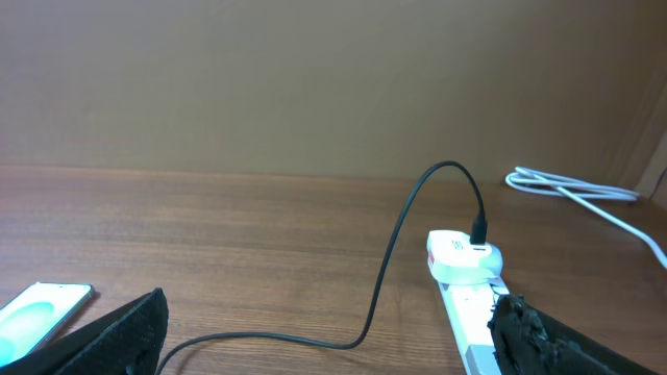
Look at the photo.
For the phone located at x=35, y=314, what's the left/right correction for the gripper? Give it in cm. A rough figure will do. left: 28 centimetres
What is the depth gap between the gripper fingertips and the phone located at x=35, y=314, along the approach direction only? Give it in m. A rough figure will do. about 0.16 metres
